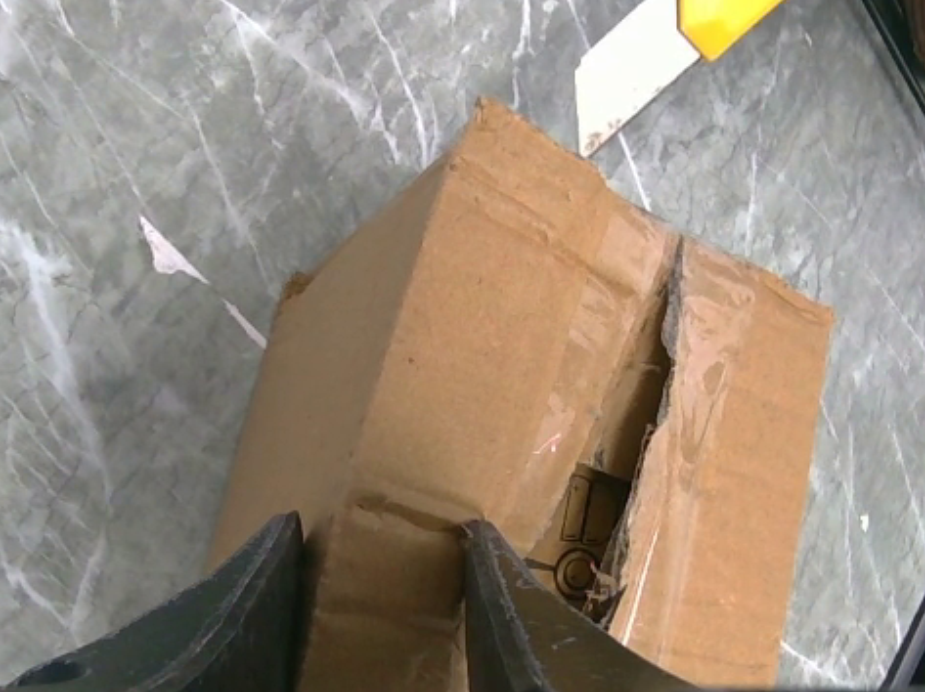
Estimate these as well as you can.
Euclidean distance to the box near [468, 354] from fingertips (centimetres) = 3.9
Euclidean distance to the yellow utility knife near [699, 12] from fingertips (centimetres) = 12.1
